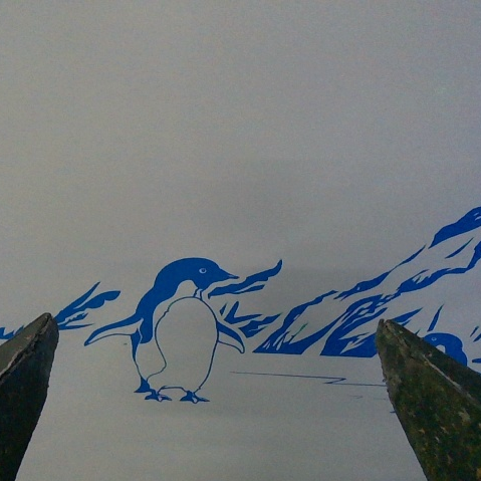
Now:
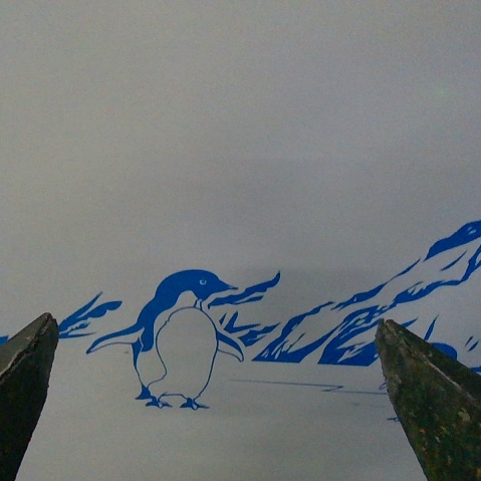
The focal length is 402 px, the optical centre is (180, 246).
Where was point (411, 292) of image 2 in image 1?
[415, 281]
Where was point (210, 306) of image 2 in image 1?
[210, 296]
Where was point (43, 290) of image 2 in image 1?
[40, 281]
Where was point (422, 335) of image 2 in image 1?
[426, 327]
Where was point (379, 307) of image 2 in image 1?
[382, 296]
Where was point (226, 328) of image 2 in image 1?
[227, 319]
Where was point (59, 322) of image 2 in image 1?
[57, 314]
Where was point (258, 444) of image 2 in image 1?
[260, 438]
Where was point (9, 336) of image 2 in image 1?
[6, 330]
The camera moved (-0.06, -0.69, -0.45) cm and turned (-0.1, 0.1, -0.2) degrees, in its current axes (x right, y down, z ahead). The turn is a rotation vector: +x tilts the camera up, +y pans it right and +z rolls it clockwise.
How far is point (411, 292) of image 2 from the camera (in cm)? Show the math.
In image 1: (415, 281)
Lens distortion: small
Corrected for the turn = (415, 281) rotated by (0.1, -0.1, 0.2) degrees = (414, 281)
Parallax in y = 281 - 292 = -11 px
Pixels from centre = 281 - 246 = 35 px
Depth = (focal length × move down - pixels from centre × move ahead) / parallax = (402 × (-0.69) - 35 × (-0.45)) / (-11) = (-277.38 - (-15.75)) / (-11) = -261.63 / (-11) = 23.8 cm
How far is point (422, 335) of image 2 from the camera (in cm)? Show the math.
In image 1: (426, 327)
Lens distortion: small
Corrected for the turn = (426, 327) rotated by (0.1, -0.1, 0.2) degrees = (425, 327)
Parallax in y = 327 - 335 = -8 px, too small to triangulate
Depth ≈ 25.0 cm
